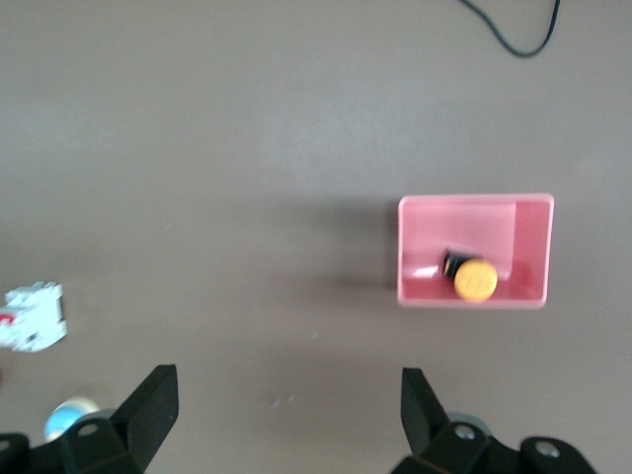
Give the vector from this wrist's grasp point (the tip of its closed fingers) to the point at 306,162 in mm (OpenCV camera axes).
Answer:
(-3, -149, 283)

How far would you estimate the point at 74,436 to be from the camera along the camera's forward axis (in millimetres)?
101

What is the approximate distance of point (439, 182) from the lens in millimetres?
434

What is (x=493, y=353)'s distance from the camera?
46.0cm

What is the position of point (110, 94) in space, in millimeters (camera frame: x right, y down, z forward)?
(-253, -175, 460)

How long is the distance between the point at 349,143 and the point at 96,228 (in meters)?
0.34

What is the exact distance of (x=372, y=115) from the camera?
0.43 m

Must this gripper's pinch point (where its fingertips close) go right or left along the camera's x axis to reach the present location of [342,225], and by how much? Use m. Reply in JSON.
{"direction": "right", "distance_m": 0.039}

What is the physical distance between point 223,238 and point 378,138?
221 mm

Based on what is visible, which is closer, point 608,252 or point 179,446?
point 608,252

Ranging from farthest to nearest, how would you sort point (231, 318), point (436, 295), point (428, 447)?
point (231, 318) → point (436, 295) → point (428, 447)

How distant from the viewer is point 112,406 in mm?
534

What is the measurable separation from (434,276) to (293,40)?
31.6cm

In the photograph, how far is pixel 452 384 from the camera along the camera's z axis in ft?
1.55

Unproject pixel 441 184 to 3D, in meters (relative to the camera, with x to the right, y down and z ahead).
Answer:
(0.140, -0.062, 0.434)

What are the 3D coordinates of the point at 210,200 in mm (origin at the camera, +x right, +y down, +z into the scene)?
(-132, -46, 468)

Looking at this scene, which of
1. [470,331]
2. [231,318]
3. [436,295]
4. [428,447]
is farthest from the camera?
[231,318]

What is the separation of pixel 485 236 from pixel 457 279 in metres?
0.10

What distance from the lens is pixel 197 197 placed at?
46.9 cm

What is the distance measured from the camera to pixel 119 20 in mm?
444

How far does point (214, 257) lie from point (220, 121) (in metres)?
0.16

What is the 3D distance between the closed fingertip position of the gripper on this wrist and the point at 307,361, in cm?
33.9

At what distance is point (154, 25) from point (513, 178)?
17.64 inches

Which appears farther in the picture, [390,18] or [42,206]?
[42,206]

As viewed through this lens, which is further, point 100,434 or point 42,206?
point 42,206

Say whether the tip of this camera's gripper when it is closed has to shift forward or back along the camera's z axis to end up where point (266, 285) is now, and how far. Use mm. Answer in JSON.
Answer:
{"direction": "forward", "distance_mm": 314}

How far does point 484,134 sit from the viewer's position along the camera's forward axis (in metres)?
0.42
